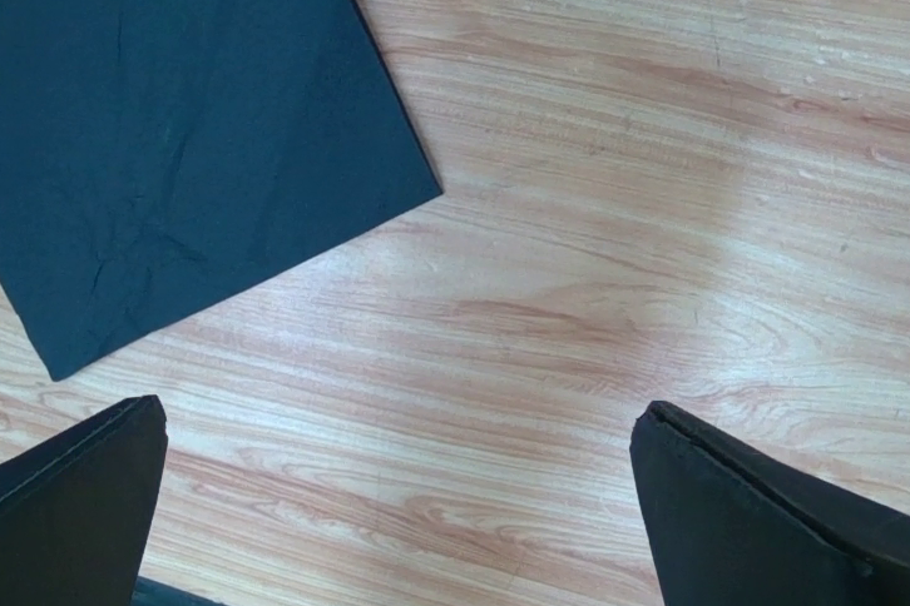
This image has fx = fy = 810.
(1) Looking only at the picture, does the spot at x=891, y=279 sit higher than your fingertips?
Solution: Yes.
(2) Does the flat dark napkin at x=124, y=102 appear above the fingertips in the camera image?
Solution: Yes.
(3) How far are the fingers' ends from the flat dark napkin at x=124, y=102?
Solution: About 234 mm.
